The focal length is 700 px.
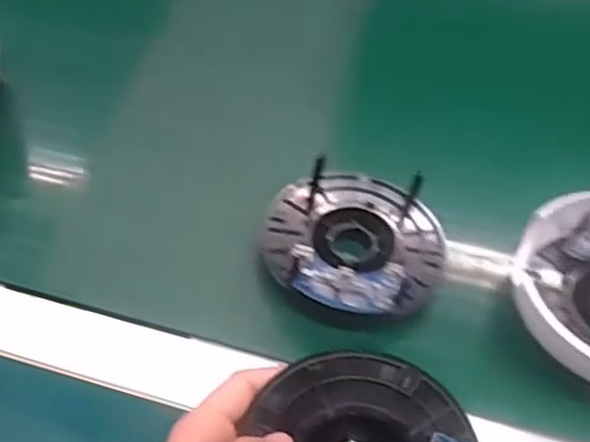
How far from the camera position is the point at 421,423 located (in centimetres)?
32.1

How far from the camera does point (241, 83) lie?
54.8 cm

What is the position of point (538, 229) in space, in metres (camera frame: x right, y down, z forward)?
(0.133, 0.006, 0.434)

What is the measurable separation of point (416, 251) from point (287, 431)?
160 millimetres

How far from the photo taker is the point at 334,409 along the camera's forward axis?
0.317m

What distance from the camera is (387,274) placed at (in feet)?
1.336

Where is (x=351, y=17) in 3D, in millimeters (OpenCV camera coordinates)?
(41, -163, 596)

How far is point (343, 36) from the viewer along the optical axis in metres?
0.586

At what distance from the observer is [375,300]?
397 mm

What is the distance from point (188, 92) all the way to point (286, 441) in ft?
1.028

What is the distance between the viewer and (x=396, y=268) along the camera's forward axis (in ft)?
1.341

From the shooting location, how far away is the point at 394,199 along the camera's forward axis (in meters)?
0.462

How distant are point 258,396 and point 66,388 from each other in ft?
0.343

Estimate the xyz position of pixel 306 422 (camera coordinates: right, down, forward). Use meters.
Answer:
(0.004, 0.089, 0.316)

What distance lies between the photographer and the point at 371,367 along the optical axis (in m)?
0.324
